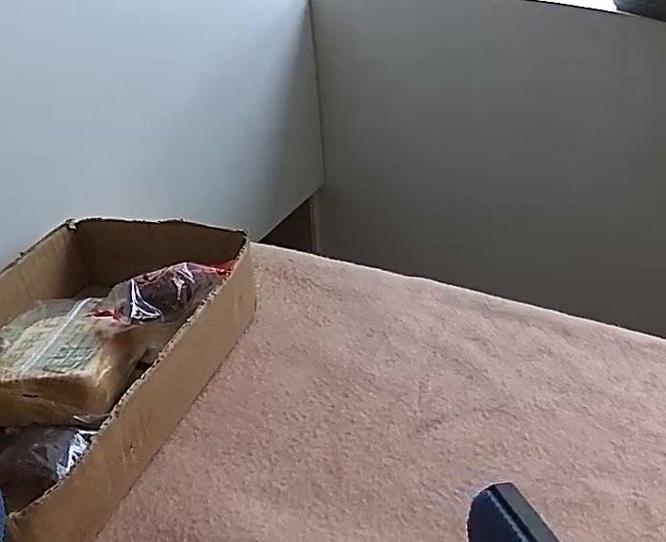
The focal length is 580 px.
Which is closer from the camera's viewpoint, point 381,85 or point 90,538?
point 90,538

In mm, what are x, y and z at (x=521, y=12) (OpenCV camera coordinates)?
(254, -333, 676)

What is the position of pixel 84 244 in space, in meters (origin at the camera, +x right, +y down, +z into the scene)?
(-0.196, -0.024, 0.433)

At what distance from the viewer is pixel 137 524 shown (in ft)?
0.84

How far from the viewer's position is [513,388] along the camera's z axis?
1.115 ft

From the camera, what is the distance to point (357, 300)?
42.0 cm

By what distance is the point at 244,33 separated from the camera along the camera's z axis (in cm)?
65.2

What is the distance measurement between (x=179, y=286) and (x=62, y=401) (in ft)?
0.31

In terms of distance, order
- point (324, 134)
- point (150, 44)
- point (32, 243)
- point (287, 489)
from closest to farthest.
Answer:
point (287, 489), point (32, 243), point (150, 44), point (324, 134)

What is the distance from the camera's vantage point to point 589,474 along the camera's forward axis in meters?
0.28

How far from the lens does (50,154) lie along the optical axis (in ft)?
1.42

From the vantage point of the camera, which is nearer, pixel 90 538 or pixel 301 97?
pixel 90 538

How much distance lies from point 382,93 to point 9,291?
1.971 feet

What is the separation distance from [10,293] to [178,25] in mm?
331

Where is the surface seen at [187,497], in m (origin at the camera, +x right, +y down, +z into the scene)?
(-0.072, 0.115, 0.272)

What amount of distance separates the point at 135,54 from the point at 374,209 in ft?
1.61

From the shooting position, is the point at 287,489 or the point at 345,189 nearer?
the point at 287,489

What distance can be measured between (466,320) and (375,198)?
521mm

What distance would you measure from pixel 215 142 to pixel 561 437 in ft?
1.61

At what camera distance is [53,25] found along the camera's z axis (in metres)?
0.40

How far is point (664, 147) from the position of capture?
668mm

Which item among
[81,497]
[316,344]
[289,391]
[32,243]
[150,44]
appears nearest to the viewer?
[81,497]

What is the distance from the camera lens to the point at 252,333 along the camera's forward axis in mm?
394
